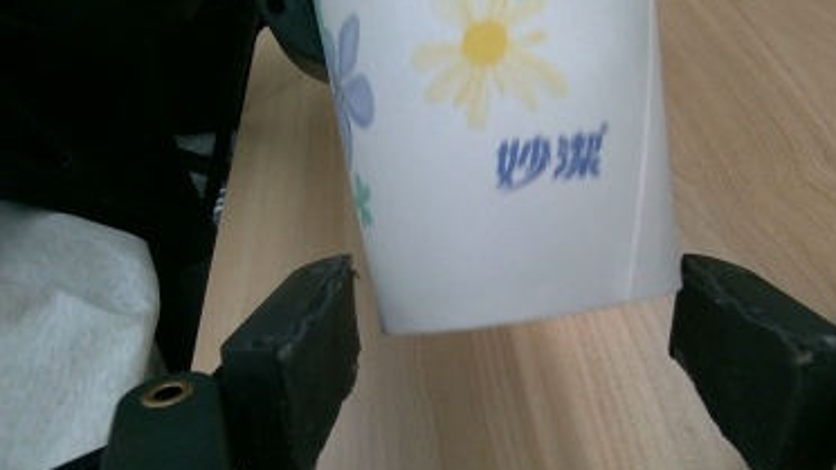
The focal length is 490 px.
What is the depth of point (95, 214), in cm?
30.2
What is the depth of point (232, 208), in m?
0.296
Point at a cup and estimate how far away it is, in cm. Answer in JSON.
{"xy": [497, 84], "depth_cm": 7.3}
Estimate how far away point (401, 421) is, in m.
0.198
